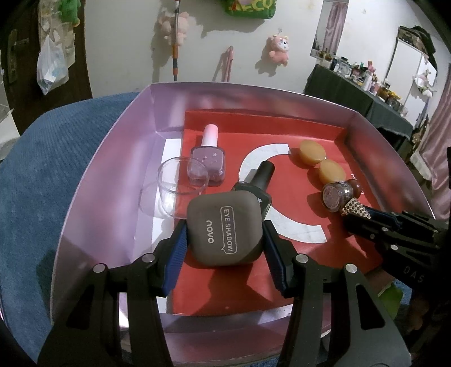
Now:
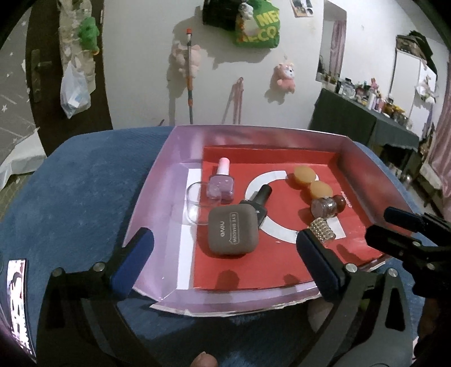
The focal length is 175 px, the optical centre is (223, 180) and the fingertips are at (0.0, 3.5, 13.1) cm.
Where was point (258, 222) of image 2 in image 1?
[262, 217]
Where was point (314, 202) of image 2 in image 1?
[327, 187]
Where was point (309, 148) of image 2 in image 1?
[314, 120]
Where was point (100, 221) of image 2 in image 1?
[58, 214]
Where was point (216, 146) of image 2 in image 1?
[202, 110]
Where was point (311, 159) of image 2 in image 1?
[316, 133]
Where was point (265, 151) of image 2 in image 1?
[264, 119]
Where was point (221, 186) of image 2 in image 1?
[207, 163]
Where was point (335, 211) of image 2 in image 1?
[351, 199]
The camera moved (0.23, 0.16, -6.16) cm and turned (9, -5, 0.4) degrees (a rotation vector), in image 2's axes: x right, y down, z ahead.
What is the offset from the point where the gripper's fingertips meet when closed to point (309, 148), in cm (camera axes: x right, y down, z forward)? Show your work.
In image 1: (314, 120)
Lens distortion: too large to triangulate
Depth ≈ 28.3 cm
Right of the camera ≈ 15.4 cm
Down from the camera ≈ -5.7 cm
Offset = (right, down, depth) - fingertips = (15.4, -5.7, 28.3) - (0.0, 3.5, 13.1) = (15.4, -9.2, 15.2) cm
Would closing now pinch that exact spot? no
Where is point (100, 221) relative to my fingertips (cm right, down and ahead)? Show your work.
In image 1: (58, 214)
Lens distortion: too large to triangulate
Depth ≈ 18.5 cm
Right of the camera ≈ -16.4 cm
Down from the camera ≈ 5.5 cm
Offset = (right, down, depth) - fingertips = (-16.4, 5.5, 18.5) - (0.0, 3.5, 13.1) = (-16.4, 2.0, 5.4) cm
Would closing now pinch that exact spot? no
